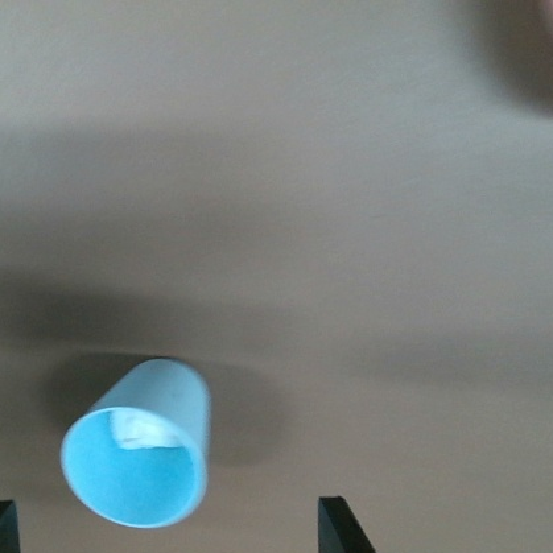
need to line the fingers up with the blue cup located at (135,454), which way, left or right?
Left, judging by the image.
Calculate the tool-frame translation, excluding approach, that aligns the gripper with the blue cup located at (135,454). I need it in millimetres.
Move the gripper 30mm to the left and 42mm down.
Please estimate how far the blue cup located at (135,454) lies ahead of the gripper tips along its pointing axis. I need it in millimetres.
Looks like 149mm.
